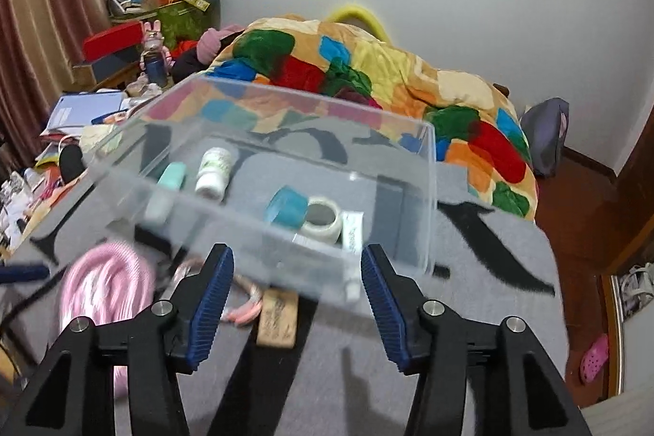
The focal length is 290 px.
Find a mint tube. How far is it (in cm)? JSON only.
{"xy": [172, 176], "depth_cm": 26.4}
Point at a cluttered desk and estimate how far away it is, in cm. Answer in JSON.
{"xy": [78, 112], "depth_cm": 71.8}
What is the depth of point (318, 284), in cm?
17.7
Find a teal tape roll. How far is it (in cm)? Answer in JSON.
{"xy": [285, 207], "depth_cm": 21.1}
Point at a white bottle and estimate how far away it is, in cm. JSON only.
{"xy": [214, 173], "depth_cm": 24.7}
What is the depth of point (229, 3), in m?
1.602
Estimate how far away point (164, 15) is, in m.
1.323
